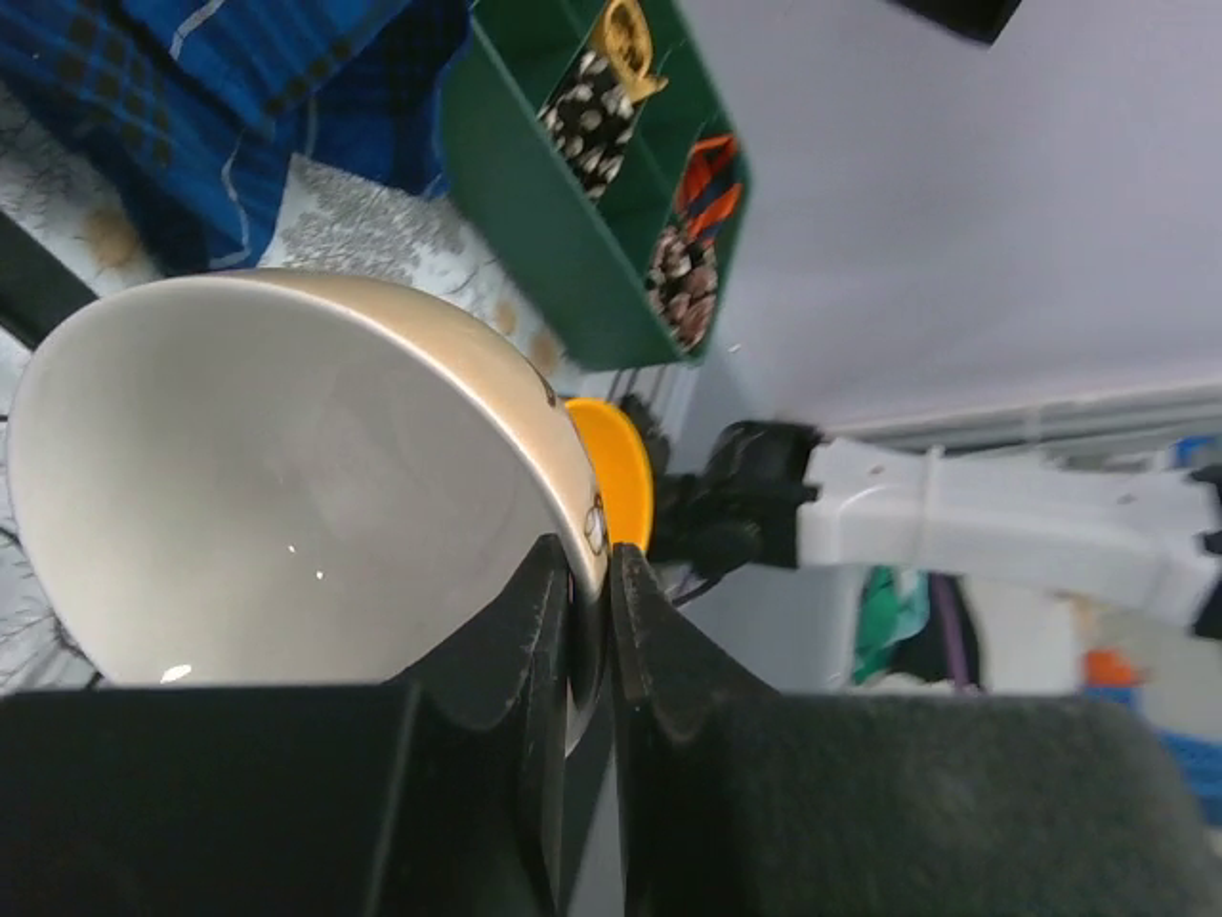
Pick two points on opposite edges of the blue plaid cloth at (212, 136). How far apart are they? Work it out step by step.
Real size ≈ 13.3 cm
Endpoints: (58, 136), (436, 136)
Size in pixels = 436 - 58 = 378 px
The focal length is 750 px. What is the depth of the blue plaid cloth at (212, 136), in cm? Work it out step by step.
Distance = focal length * real size / size in pixels = 750 * 13.3 / 378 = 26.4 cm
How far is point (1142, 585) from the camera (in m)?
0.361
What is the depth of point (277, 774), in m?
0.031
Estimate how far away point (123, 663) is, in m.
0.152
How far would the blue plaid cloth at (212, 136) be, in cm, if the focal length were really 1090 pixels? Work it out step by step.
Distance = focal length * real size / size in pixels = 1090 * 13.3 / 378 = 38.4 cm
